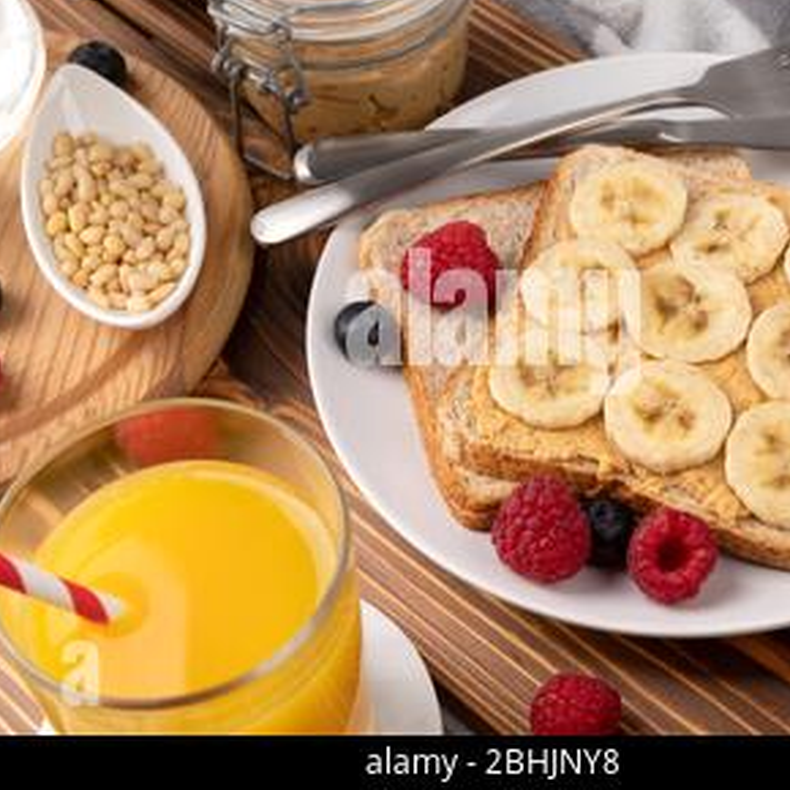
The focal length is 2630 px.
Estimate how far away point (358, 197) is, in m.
0.741
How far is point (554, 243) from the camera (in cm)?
72.8
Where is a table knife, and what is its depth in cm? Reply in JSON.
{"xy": [736, 134], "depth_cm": 75.5}
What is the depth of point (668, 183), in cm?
73.0
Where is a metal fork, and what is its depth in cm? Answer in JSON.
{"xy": [720, 91], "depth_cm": 77.1}
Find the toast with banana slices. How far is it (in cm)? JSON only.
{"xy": [690, 350], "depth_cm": 69.6}
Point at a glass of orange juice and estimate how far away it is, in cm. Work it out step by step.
Pixel: (186, 578)
Edge pixels: (6, 494), (360, 660)
Size in the image = √((360 - 6)² + (660 - 494)²) = 391 px
Actual size ≈ 9.1 cm
Depth = focal length × actual size / size in the image = 2630 × 9.1 / 391 = 61.2 cm
